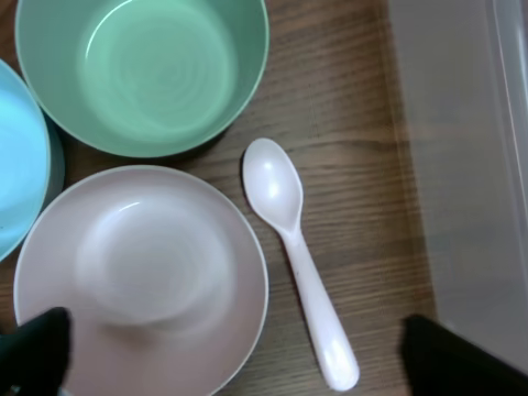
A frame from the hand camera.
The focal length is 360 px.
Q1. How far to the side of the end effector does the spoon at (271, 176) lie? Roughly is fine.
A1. right 2 cm

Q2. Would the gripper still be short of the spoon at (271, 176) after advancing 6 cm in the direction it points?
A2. yes

